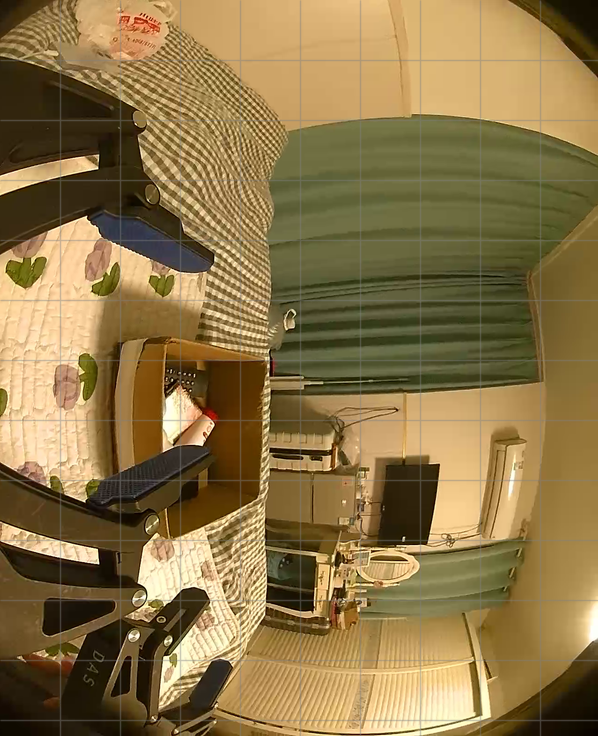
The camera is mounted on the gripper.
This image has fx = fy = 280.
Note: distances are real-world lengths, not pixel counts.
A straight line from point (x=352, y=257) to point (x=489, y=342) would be 1.35 metres long.
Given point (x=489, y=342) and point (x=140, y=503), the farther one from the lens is point (x=489, y=342).
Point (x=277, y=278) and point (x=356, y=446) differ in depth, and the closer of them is point (x=356, y=446).
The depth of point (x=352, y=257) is 1.83 metres.
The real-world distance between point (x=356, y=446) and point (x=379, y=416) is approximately 0.37 metres.
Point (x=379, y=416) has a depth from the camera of 2.10 metres.
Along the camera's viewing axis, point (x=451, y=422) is 1.92 metres out.
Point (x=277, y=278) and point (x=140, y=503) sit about 2.25 metres from each other.
